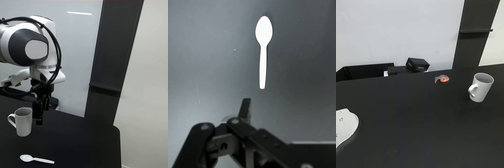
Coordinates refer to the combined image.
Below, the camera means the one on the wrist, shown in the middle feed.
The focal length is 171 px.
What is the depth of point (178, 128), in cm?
39.5
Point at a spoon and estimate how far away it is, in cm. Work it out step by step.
Position in the image: (263, 50)
Opposite edges: (263, 16), (263, 88)
Apparent size = 88 - 16 = 72 px
Real size: about 14.7 cm
Distance = focal length * real size / apparent size = 171 * 14.7 / 72 = 34.9 cm
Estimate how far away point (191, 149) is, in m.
0.088
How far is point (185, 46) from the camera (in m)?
0.332
